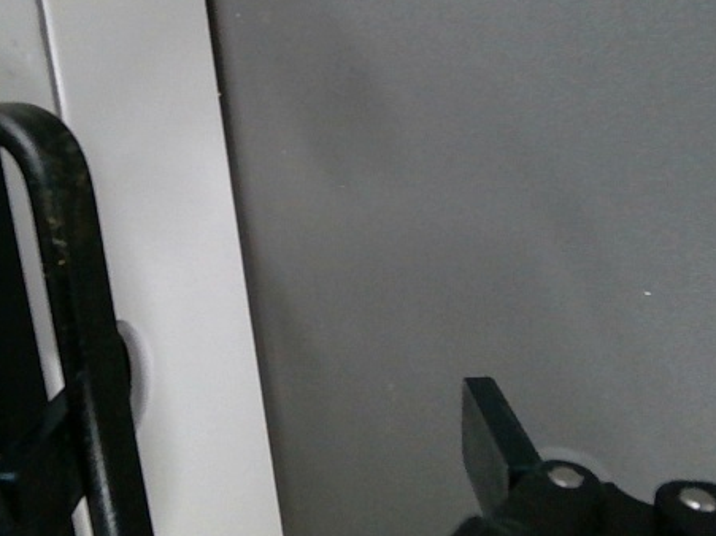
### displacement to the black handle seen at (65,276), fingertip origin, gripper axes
left 39mm, then up 49mm, then back 43mm

